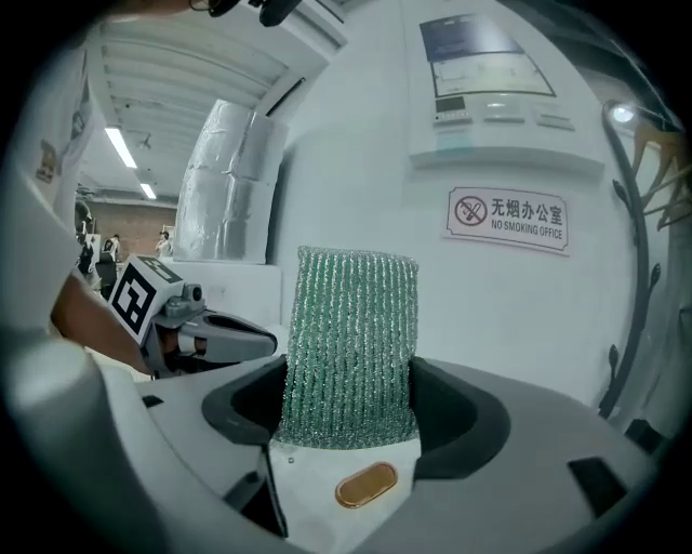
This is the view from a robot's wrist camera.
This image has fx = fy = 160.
Distance between the spot at pixel column 240, row 287 and the spot at pixel column 306, row 356 please
Measure in cm. Return JSON.
=> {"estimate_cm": 58.1}
From this vantage point, how far off is the spot at pixel column 240, row 287 (cm)? Return JSON.
=> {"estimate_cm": 52.8}
Let me know the depth of the spot at pixel column 228, row 150. Measure in cm. Return JSON.
=> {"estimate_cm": 45.3}
At what distance from the camera does the spot at pixel column 403, row 278 appear (cm)? Return JSON.
=> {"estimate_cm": 9.8}
The spot at pixel column 249, row 272 or the spot at pixel column 217, row 262: which one is farther away from the camera? Return JSON.
=> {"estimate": "spot at pixel column 249, row 272"}
Farther one, the spot at pixel column 391, row 149 or the spot at pixel column 306, row 356? Return JSON.
=> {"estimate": "spot at pixel column 391, row 149"}
